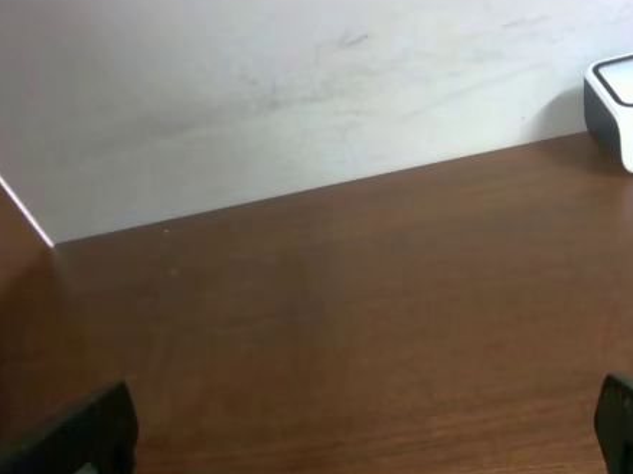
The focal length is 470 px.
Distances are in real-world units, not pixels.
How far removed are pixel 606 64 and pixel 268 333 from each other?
0.45 meters

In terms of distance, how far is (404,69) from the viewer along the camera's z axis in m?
0.55

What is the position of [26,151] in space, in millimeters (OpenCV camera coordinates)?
(-389, -115, 677)

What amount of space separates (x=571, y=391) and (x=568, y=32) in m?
0.42

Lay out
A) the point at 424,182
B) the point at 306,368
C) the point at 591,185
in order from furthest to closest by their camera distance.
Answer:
the point at 424,182
the point at 591,185
the point at 306,368

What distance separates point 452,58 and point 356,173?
18.6cm

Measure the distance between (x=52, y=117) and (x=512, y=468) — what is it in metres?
0.66

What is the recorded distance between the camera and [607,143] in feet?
1.53

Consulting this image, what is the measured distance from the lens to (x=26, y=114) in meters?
0.65

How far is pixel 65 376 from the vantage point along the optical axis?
44.0 centimetres

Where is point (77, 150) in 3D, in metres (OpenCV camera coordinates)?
(-0.318, -0.116, 0.664)

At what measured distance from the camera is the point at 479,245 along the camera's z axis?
0.41 m

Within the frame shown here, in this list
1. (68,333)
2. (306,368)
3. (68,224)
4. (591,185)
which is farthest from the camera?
(68,224)

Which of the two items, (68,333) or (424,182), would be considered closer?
(68,333)

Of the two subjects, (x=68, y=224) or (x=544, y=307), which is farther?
(x=68, y=224)

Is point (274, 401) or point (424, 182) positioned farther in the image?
point (424, 182)

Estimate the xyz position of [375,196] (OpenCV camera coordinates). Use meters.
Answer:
(0.072, -0.049, 0.562)

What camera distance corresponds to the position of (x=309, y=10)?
20.93 inches

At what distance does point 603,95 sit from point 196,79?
0.46 meters

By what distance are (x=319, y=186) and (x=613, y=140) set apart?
0.36 metres

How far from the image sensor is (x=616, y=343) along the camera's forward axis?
0.917 ft

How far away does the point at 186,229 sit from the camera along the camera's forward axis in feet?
2.13

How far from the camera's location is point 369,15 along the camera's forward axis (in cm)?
52.3
